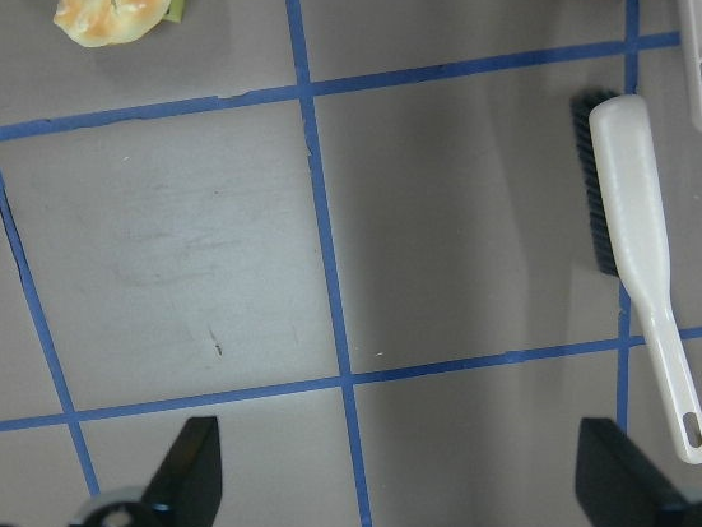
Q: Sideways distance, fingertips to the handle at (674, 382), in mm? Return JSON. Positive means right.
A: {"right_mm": 217}
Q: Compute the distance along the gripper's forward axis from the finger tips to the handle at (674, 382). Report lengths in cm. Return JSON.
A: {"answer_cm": 27.1}
